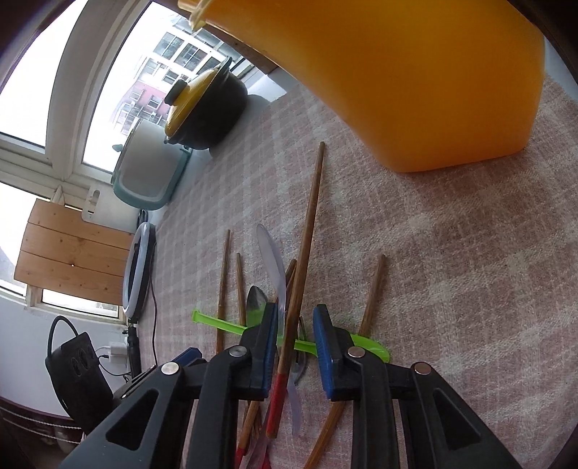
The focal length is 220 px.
**Question:** For this image, is the camera closer to point (172, 283) or not, when compared with point (273, 348)? Answer in JSON.
**Answer:** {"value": false}

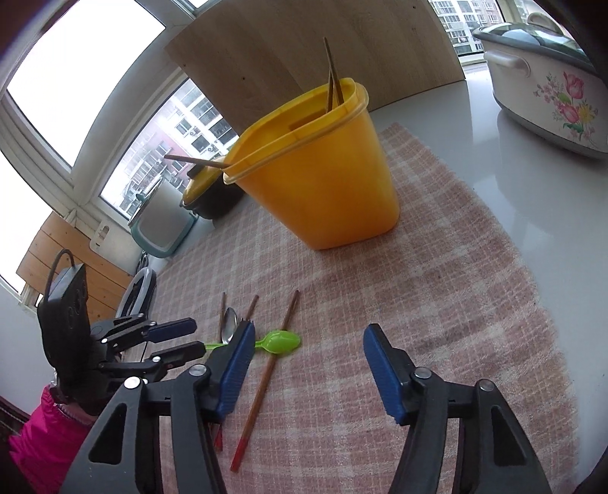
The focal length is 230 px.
**Question:** For this image, is the camera closer to point (376, 459) or not, when compared with point (151, 218)? Answer in JSON.
**Answer:** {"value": true}

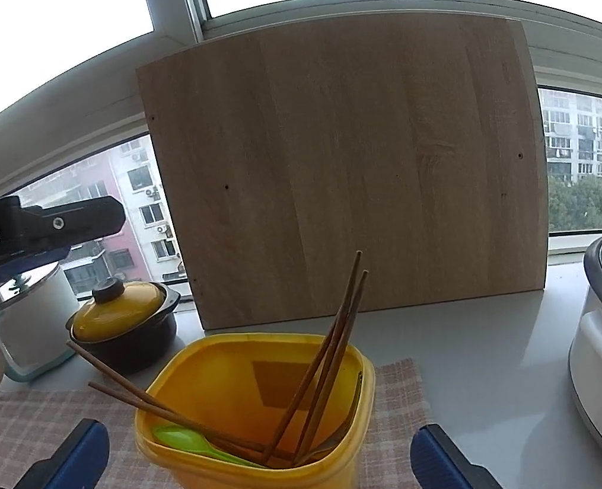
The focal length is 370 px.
**Question:** For this image, is the camera closer to point (106, 488) or not, when compared with point (519, 218)? Answer in JSON.
**Answer:** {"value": true}

